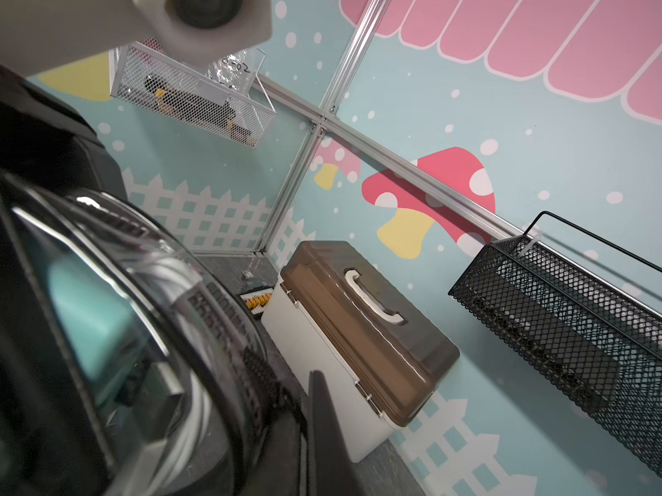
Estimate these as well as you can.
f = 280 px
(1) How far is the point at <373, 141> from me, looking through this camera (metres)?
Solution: About 0.661 metres
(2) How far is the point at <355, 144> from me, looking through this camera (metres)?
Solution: About 0.695 metres
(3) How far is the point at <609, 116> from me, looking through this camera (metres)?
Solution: About 0.450 metres
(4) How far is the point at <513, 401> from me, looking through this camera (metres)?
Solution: About 0.501 metres
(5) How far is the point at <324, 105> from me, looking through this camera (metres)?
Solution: About 0.750 metres
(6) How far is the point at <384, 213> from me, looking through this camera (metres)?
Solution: About 0.662 metres
